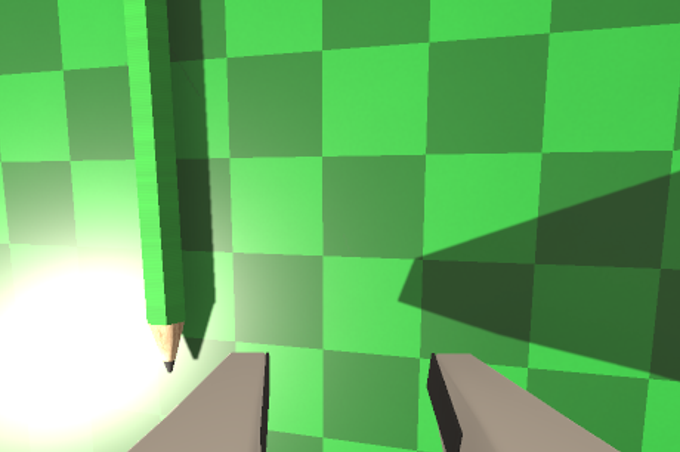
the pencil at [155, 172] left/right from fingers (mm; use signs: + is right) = -40
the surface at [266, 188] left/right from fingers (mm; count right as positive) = -16
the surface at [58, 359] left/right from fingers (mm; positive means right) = -74
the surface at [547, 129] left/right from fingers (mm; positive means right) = +38
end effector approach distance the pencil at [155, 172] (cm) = 3.6
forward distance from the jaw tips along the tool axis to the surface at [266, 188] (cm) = 3.8
